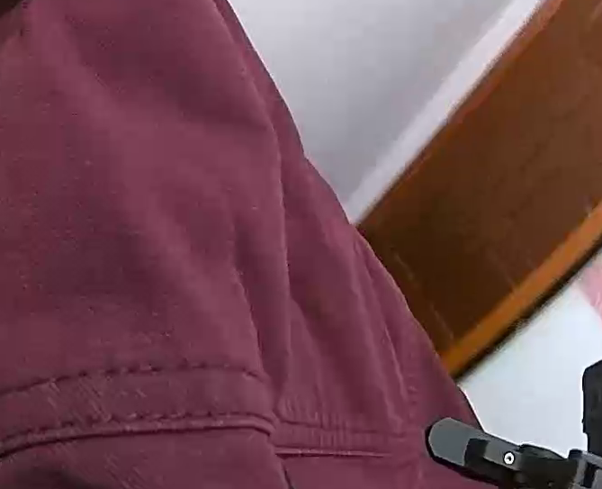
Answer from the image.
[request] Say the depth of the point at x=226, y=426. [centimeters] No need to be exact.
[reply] 8cm.
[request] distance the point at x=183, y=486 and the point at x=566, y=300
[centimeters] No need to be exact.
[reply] 127cm.
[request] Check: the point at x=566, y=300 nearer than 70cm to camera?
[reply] No.
